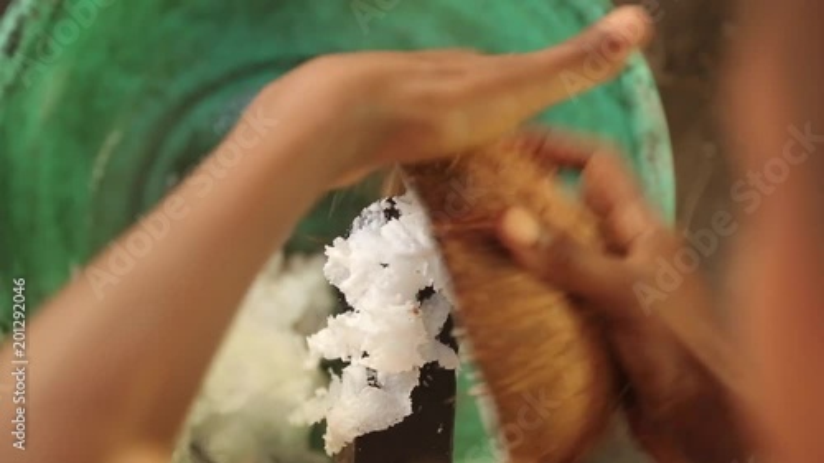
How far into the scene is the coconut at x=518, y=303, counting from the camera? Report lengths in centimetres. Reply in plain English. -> It's 57.1 cm away.
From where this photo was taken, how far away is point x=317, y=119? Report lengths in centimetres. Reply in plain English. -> Its depth is about 55.4 cm.
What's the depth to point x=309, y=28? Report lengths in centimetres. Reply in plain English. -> 56.1 cm, roughly.
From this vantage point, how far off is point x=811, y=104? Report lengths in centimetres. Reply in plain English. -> It's 56.5 cm away.
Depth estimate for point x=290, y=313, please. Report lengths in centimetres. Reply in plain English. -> 56.5 cm from the camera.
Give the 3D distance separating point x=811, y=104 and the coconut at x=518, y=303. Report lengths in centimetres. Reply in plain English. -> Roughly 13.1 cm.
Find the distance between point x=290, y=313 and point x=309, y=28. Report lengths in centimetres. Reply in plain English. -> That's roughly 10.5 cm.
